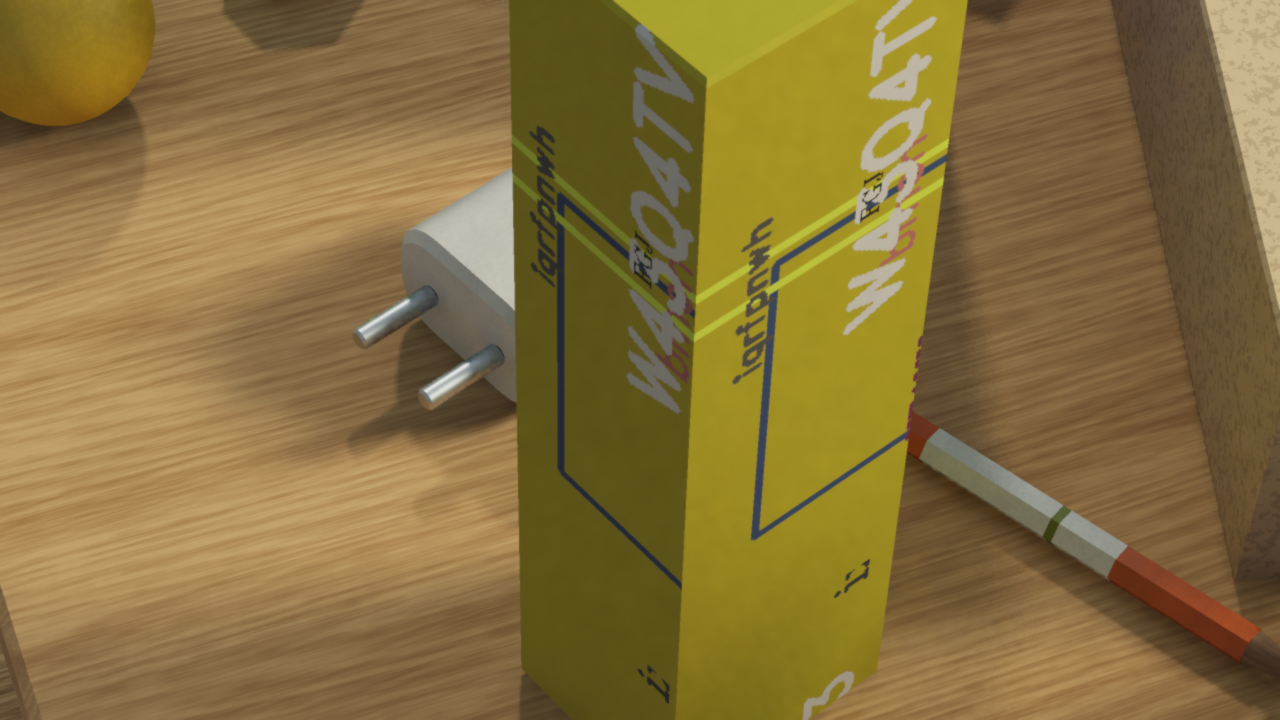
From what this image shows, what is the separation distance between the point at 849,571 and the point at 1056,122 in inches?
6.12

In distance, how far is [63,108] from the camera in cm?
59.0

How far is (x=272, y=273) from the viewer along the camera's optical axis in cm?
58.4

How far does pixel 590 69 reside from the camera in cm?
39.8

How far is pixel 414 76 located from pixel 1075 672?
0.19 metres

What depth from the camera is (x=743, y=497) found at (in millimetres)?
451

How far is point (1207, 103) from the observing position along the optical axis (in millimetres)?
553

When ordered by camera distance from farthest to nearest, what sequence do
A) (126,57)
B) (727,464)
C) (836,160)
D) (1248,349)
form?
(126,57), (1248,349), (727,464), (836,160)

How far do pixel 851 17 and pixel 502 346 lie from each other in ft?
0.57

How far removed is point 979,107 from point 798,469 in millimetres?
178

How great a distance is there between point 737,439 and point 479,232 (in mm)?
130

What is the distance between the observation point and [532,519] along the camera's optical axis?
19.20 inches

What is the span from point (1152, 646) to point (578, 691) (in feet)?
0.33

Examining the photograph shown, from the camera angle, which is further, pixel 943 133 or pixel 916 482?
pixel 916 482

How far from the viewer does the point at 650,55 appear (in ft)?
1.26

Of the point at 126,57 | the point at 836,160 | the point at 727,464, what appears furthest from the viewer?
the point at 126,57

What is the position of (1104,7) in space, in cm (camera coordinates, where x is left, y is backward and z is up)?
(-9.7, -63.7, 7.4)

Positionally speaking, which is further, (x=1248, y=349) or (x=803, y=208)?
(x=1248, y=349)

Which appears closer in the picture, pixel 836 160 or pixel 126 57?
pixel 836 160

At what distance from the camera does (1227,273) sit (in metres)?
0.54

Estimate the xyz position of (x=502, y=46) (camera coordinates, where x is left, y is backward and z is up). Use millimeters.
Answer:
(28, -626, 64)

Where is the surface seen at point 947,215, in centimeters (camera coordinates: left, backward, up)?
(-6.0, -59.7, 2.8)

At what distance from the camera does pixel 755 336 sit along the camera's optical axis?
1.391ft
